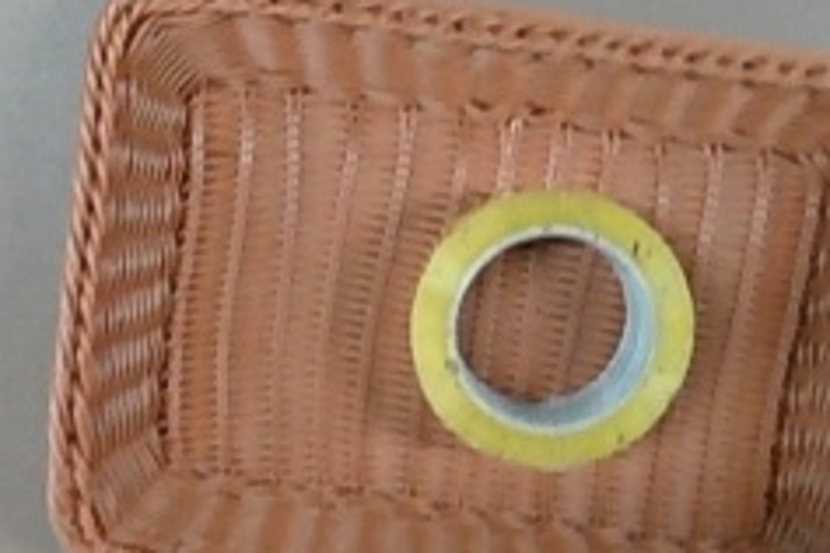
The tape or the brown basket at (285, 141), which one is longer in real life?
the brown basket
Toward which side of the frame must the brown basket at (285, 141) be moved to get to the tape? Say left or right.
right
What vertical direction in the picture is the tape from the brown basket at (285, 141), up or down?
down
